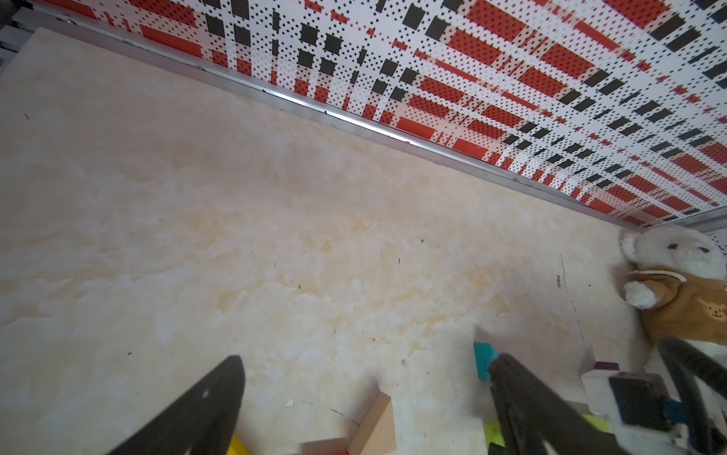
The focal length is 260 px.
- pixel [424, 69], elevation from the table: 8.1 cm
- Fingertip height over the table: 19.2 cm
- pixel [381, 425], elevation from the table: 3.0 cm
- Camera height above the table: 29.2 cm
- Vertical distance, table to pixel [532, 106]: 9.8 cm
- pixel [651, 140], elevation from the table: 13.3 cm
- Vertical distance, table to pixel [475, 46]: 13.3 cm
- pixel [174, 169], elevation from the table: 0.0 cm
